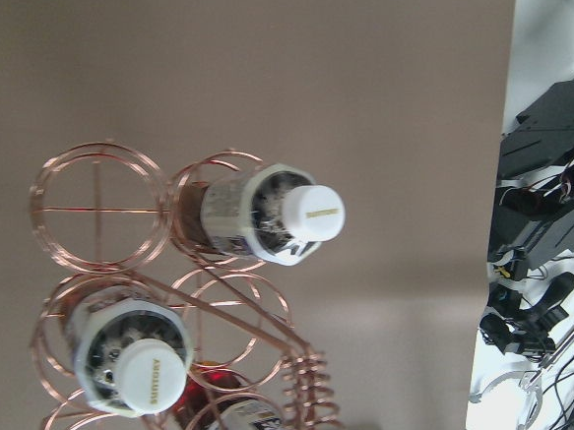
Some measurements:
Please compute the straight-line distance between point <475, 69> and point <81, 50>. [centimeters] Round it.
Approximately 49 cm.
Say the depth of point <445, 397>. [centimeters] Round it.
About 68 cm.
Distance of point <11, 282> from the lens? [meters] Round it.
Point <11, 282> sits about 0.46 m away.
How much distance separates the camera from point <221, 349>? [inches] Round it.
About 22 in.
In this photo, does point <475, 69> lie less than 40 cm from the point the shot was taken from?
No.
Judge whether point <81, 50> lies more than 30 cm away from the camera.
Yes.
